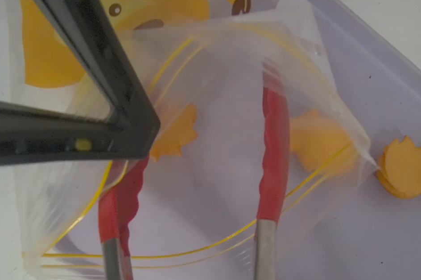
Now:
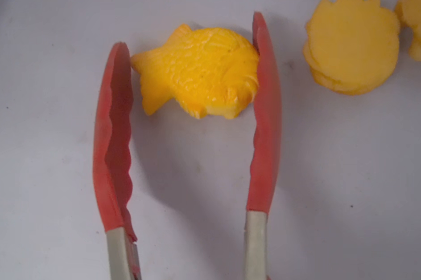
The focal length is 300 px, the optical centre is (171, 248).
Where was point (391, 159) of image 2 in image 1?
[407, 242]
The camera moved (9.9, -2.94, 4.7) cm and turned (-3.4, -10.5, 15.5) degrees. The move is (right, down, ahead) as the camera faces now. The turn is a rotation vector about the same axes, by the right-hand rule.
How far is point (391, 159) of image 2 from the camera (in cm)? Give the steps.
Match in image 1: (407, 242)
Lens distortion: small, but non-square pixels can throw off triangulation
Estimated depth ~ 13.3 cm
